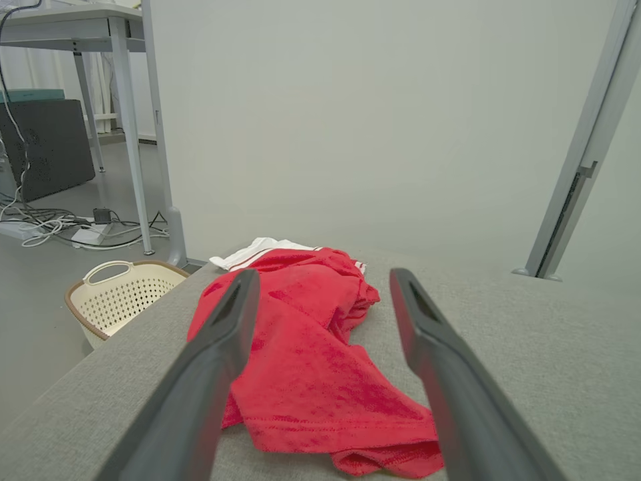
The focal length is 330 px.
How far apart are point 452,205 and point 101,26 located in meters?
1.11

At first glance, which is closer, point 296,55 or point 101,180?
point 296,55

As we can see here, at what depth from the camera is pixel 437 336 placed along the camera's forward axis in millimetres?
76

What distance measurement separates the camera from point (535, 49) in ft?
1.96

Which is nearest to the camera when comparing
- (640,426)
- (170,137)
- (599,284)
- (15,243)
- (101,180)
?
(640,426)

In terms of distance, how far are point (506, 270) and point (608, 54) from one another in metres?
0.46

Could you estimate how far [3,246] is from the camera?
1.17m

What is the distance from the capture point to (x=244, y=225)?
921 mm

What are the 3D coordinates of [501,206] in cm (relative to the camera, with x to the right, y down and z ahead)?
(40.4, -7.6, 71.6)

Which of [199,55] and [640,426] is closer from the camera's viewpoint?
[640,426]

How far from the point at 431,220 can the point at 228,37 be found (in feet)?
2.03

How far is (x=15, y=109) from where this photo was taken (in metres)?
1.41

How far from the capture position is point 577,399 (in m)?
0.24

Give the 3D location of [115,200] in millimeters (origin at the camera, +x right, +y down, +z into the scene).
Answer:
(-1036, -205, 1688)

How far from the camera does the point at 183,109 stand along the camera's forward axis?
0.84m

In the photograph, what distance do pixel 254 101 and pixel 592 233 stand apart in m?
0.81

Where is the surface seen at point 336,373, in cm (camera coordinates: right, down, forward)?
(1.1, 8.5, 20.6)

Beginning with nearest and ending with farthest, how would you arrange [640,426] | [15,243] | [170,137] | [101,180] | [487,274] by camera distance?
[640,426] → [487,274] → [170,137] → [15,243] → [101,180]

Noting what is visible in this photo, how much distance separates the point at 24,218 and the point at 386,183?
4.926ft

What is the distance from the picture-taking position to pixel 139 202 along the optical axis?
3.734ft

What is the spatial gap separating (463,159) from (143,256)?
3.532 ft

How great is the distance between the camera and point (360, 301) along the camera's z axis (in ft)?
0.93

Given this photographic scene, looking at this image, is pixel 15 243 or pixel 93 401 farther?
pixel 15 243
